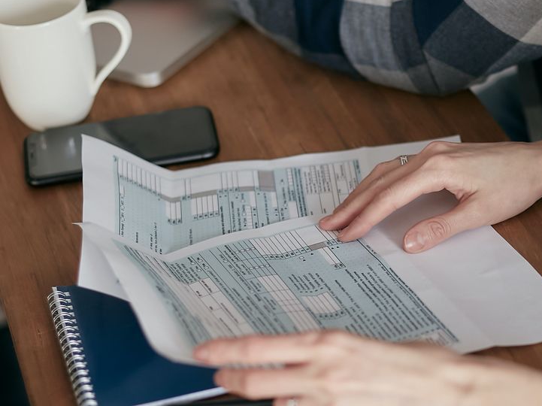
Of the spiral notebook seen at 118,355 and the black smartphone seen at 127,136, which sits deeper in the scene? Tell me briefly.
That's the black smartphone.
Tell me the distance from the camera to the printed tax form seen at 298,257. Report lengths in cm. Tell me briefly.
Estimated at 73.1 cm.
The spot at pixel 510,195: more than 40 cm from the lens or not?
Yes
